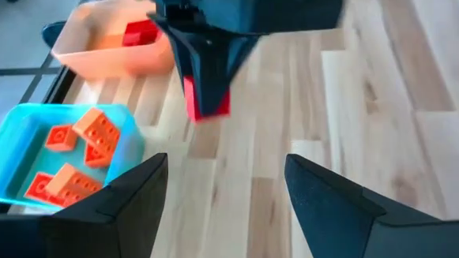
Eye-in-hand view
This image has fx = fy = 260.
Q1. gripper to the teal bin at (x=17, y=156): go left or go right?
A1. Left

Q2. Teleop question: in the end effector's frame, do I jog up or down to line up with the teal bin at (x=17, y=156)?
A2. Down

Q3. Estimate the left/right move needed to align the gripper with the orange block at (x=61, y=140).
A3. 8.5 in to the left

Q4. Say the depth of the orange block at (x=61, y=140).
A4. 14.0 in

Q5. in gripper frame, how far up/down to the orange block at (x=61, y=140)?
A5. 3.5 in down

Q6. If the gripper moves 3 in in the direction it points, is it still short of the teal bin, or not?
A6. Yes

